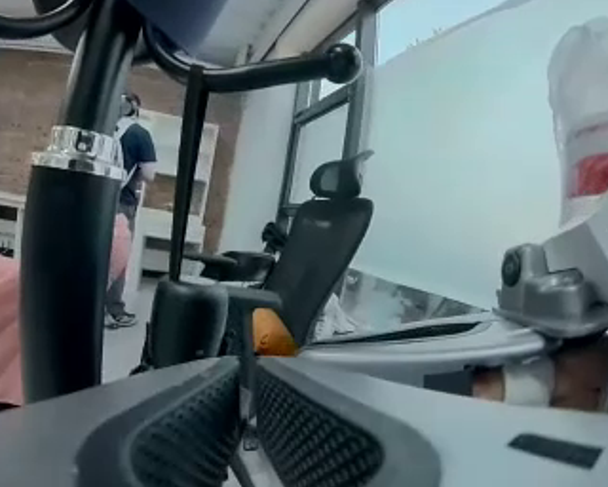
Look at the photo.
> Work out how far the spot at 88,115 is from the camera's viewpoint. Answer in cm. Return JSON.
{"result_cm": 10.7}
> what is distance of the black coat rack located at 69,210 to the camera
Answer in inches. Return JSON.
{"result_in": 4.1}
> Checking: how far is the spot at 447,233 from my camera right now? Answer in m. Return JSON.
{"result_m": 1.202}
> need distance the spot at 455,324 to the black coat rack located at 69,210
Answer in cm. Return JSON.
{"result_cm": 19.9}
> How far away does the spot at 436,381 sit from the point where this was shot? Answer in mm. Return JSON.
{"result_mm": 98}
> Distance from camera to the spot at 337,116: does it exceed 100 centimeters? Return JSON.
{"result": true}
